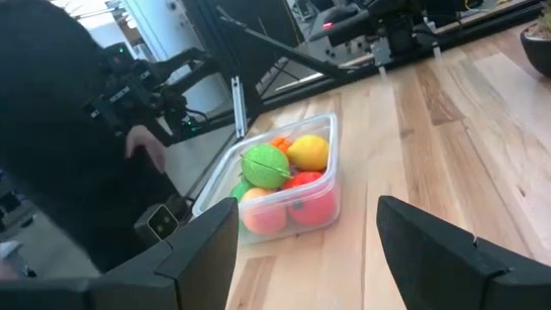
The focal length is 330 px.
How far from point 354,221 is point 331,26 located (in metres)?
0.88

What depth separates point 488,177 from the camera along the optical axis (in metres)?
0.31

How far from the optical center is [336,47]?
1.08 m

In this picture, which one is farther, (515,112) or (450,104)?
(450,104)

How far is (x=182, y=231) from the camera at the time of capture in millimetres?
79

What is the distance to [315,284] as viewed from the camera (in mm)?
297

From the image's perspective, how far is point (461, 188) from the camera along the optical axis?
1.041 ft

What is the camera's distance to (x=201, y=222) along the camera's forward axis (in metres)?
0.09

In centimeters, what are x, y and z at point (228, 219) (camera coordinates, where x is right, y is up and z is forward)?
(-1.3, -1.8, 8.9)

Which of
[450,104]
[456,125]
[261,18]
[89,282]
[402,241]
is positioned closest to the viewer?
[89,282]

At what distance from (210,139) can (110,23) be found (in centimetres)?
412.4

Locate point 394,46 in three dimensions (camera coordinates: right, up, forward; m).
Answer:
(0.246, 0.223, 0.671)

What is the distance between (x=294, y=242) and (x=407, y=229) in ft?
0.93

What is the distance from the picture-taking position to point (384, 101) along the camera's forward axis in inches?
22.24

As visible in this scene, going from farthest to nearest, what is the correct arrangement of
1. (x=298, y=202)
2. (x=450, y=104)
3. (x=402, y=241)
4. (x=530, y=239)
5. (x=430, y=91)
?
(x=430, y=91) → (x=450, y=104) → (x=298, y=202) → (x=530, y=239) → (x=402, y=241)

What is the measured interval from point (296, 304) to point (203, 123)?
688 mm

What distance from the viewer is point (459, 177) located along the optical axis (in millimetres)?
331

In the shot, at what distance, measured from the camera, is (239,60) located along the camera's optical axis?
0.77 m

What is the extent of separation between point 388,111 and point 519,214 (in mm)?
287

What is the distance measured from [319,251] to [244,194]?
110 mm

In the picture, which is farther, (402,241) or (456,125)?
(456,125)

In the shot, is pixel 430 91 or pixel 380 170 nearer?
pixel 380 170

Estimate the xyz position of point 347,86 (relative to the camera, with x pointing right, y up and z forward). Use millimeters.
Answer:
(157, 150, 714)
